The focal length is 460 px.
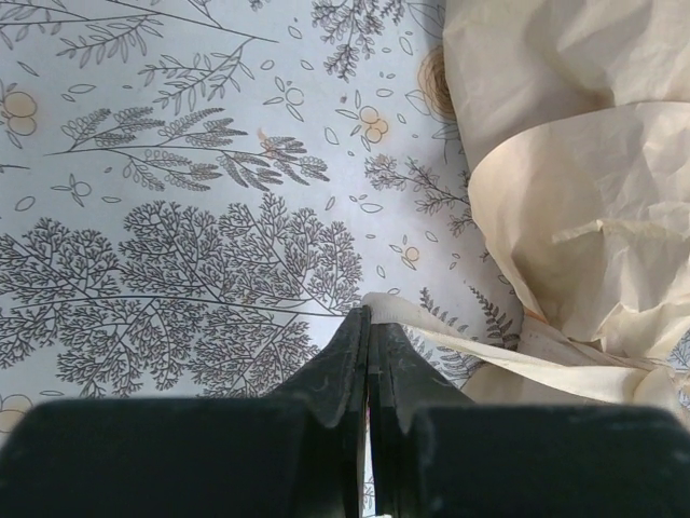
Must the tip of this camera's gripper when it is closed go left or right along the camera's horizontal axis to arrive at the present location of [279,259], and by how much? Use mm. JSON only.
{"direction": "left", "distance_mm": 39}

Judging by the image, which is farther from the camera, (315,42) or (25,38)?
(315,42)

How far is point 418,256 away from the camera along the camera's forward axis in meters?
0.237

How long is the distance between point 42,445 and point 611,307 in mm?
201

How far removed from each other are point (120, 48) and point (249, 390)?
0.504 feet

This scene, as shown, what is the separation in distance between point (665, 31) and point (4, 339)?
0.277 meters

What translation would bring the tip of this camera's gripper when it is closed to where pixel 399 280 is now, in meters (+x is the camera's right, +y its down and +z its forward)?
(0.018, -0.010, 0.085)

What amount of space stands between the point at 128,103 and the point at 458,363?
0.198 meters

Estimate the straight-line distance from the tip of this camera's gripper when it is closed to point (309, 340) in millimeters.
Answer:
79

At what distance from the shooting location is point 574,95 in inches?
7.55

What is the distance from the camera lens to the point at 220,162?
207mm

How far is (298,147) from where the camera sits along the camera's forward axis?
21.7cm

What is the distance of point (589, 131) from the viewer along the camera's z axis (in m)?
0.183

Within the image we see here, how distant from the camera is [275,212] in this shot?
21.5cm

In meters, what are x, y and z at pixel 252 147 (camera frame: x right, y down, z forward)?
(-0.041, -0.050, 0.211)

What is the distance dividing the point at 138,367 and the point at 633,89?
0.229 m

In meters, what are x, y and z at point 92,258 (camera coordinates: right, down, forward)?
(-0.101, 0.000, 0.193)

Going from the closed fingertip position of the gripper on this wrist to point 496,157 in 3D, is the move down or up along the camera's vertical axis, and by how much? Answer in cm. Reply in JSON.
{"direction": "up", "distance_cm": 6.7}

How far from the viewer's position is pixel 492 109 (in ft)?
0.700

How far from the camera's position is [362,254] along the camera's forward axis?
22.8 centimetres

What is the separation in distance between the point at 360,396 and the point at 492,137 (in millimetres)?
171

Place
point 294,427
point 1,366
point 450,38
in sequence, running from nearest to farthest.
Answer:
point 294,427, point 1,366, point 450,38

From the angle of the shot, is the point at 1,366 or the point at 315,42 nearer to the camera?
the point at 1,366

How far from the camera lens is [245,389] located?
0.212 m

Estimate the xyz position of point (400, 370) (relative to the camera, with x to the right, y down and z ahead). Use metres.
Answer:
(0.011, 0.022, 0.091)

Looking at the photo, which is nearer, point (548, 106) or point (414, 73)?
point (548, 106)

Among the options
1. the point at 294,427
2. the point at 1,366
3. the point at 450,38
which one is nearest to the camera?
the point at 294,427
